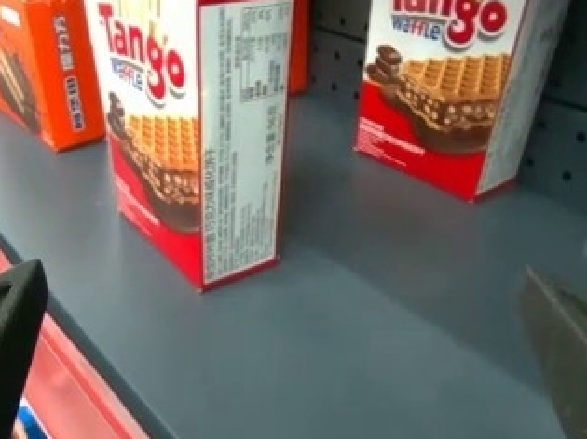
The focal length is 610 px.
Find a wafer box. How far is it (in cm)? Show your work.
Location: (464, 21)
Edge pixels: (366, 66), (540, 85)
Span in pixels = √((540 − 366)² + (85 − 66)²) = 175 px
Physical span ≈ 9.4 cm
Distance = focal length × physical span / span in pixels = 610 × 9.4 / 175 = 32.8 cm
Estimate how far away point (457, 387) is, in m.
0.24
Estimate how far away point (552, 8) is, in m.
0.29
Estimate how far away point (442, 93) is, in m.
0.33
